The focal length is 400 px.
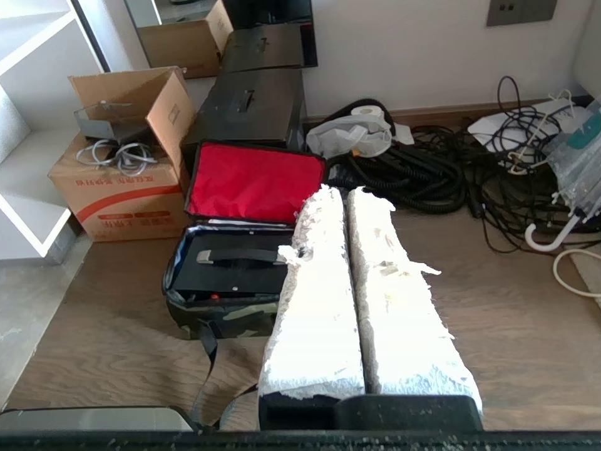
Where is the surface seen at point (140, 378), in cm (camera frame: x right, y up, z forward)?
(-32.1, -30.7, 81.3)

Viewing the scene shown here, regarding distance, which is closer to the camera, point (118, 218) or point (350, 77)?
point (118, 218)

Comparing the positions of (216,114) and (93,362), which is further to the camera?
(216,114)

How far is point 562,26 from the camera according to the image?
1.097m

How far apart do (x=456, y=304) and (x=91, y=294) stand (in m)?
0.849

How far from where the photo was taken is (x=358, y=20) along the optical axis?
1.107 metres

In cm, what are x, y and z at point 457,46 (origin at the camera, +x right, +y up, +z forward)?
(45.3, 51.5, 114.9)

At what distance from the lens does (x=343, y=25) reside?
3.670 feet

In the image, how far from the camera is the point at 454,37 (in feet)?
3.714

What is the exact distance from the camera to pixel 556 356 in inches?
29.07

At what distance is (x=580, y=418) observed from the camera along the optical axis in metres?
0.662

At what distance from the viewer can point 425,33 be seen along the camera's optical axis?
44.34 inches

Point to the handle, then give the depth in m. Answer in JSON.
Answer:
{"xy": [241, 255], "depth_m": 0.806}

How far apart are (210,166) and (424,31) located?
71.4 centimetres

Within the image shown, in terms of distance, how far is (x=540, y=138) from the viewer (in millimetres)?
1066

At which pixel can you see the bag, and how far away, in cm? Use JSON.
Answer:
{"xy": [223, 281], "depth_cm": 77.6}

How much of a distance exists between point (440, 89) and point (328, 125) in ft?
1.275

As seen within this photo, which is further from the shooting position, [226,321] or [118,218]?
[118,218]

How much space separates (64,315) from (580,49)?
1539 mm
